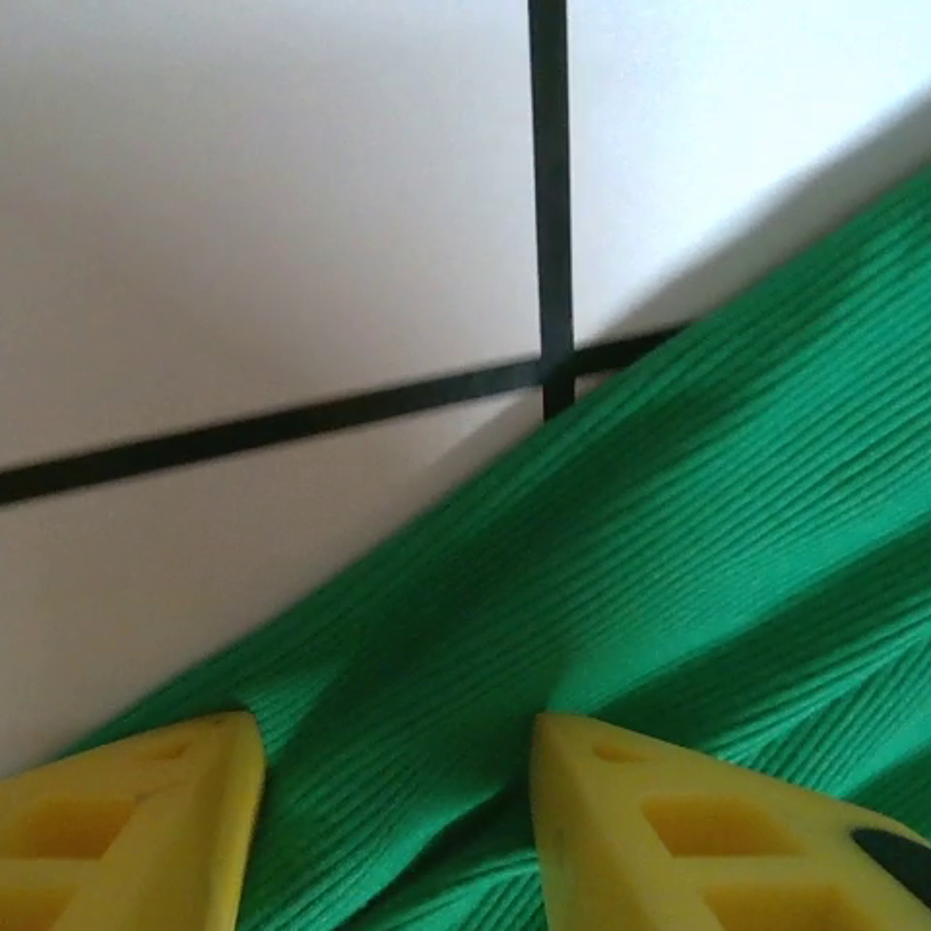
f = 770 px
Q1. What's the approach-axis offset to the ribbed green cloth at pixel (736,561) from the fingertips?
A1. 0.7 cm

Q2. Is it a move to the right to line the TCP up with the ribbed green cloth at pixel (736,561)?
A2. yep

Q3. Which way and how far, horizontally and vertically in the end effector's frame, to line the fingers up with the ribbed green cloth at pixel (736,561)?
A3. right by 4.1 cm, then up by 2.3 cm

